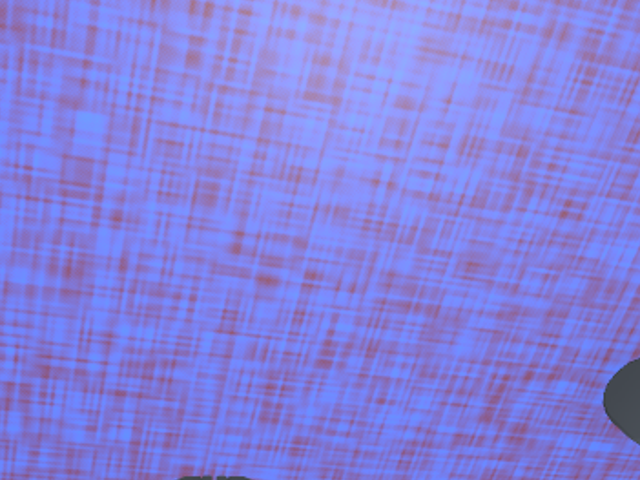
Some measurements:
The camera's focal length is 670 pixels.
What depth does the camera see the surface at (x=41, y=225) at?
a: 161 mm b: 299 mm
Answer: a
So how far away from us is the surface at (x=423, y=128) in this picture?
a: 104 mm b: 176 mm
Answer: b
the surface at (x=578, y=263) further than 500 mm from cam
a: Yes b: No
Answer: b
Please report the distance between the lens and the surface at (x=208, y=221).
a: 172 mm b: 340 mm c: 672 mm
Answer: a
